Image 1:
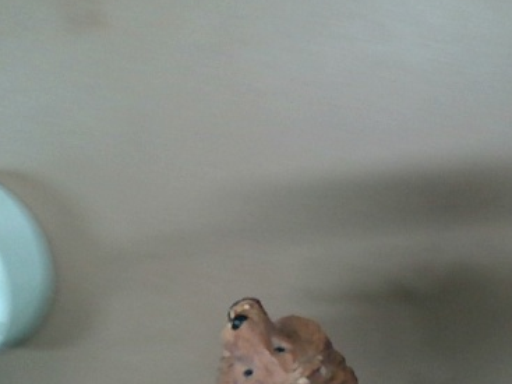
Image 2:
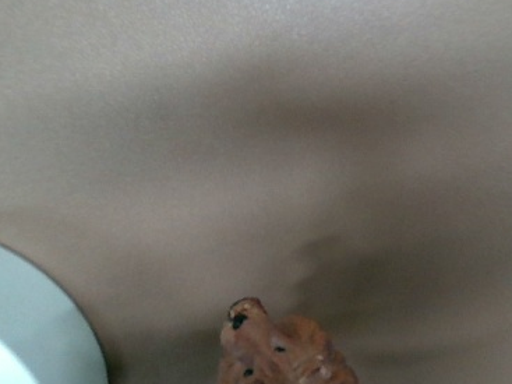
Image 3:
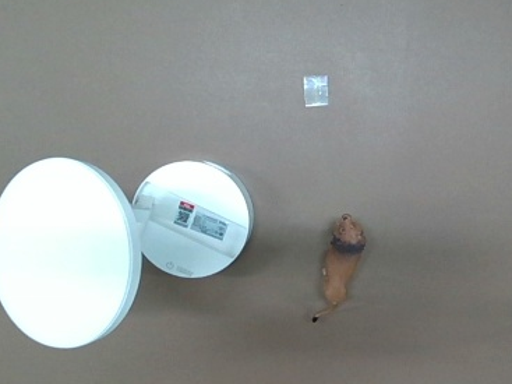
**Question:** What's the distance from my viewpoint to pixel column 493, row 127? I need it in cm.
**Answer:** around 53.7 cm

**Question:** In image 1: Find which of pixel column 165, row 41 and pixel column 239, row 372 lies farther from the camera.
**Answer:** pixel column 165, row 41

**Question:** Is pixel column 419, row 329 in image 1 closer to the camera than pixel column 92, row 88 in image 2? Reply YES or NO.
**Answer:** NO

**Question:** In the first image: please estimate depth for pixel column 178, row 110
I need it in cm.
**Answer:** around 30.1 cm

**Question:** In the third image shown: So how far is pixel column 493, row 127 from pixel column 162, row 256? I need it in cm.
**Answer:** around 36.0 cm

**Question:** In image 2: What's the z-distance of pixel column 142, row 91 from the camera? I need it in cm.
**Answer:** around 17.1 cm

